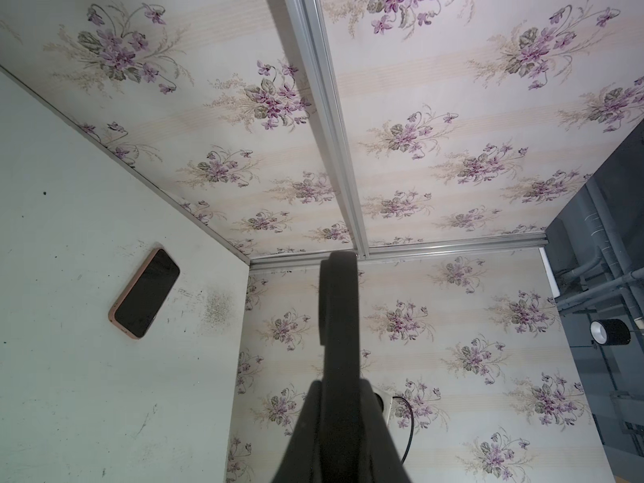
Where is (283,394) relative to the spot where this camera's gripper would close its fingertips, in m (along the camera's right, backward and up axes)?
(-0.119, -0.737, -0.380)

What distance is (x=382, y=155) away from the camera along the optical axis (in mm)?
553

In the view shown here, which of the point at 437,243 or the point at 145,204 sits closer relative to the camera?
the point at 145,204

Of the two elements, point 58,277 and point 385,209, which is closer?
point 58,277

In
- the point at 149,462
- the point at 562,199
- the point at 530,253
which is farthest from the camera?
the point at 530,253

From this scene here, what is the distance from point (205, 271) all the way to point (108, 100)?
38.2cm

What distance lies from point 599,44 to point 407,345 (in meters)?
0.725

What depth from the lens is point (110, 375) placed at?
0.450 m

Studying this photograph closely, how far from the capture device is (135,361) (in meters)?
0.494

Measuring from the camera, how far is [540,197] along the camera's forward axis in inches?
25.74

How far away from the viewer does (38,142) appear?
383 millimetres

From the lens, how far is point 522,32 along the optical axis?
352 mm

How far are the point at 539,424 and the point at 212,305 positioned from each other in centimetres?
88.3

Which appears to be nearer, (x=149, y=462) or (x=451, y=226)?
(x=149, y=462)

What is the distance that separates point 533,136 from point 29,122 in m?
0.801

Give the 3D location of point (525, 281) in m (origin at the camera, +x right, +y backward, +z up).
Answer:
(0.621, -0.786, -0.114)

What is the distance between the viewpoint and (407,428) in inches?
28.69

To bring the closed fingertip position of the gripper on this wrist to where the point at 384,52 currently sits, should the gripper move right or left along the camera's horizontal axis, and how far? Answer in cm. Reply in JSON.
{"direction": "right", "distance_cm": 8.4}

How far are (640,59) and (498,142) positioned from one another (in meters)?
0.205

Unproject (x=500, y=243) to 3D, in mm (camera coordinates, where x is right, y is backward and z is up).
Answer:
(564, -817, -6)

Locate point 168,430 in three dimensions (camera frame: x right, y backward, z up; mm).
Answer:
(-295, -551, -341)

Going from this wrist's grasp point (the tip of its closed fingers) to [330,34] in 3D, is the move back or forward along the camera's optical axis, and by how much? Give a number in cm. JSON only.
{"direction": "forward", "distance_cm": 26.6}

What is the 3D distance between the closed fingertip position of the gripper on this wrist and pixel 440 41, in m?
0.441

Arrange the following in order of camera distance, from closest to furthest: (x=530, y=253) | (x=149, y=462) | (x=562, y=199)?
1. (x=149, y=462)
2. (x=562, y=199)
3. (x=530, y=253)

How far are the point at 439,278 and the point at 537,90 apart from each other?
54.8 centimetres

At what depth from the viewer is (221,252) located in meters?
0.774

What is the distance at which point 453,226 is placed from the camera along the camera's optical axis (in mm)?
779
